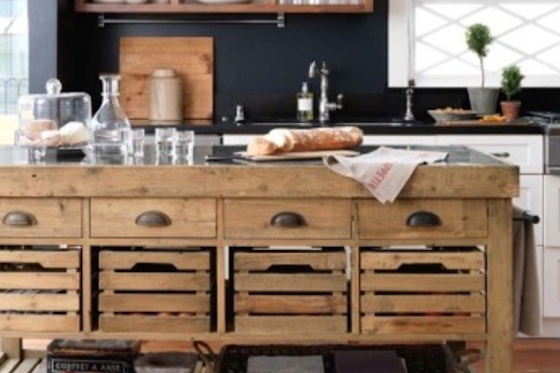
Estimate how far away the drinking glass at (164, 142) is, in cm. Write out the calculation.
Edges: (165, 127), (165, 157)
Real span ~ 10.1 cm
Span in the image = 157 - 127 = 30 px
Focal length ~ 1220 px
Distance = focal length * real span / span in the image = 1220 * 10.1 / 30 = 410.7 cm
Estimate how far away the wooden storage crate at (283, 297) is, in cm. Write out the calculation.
Edges: (233, 291), (349, 291)
Real span ~ 35.9 cm
Span in the image = 349 - 233 = 116 px
Distance = focal length * real span / span in the image = 1220 * 35.9 / 116 = 377.6 cm
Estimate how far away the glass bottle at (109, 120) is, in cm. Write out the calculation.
Edges: (111, 74), (111, 156)
Real span ~ 27.3 cm
Span in the image = 156 - 74 = 82 px
Distance = focal length * real span / span in the image = 1220 * 27.3 / 82 = 406.2 cm
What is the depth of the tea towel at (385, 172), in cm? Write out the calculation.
Edges: (333, 171), (447, 153)
Real span ~ 35.0 cm
Span in the image = sqrt((447 - 333)**2 + (171 - 153)**2) = 115 px
Distance = focal length * real span / span in the image = 1220 * 35.0 / 115 = 371.3 cm
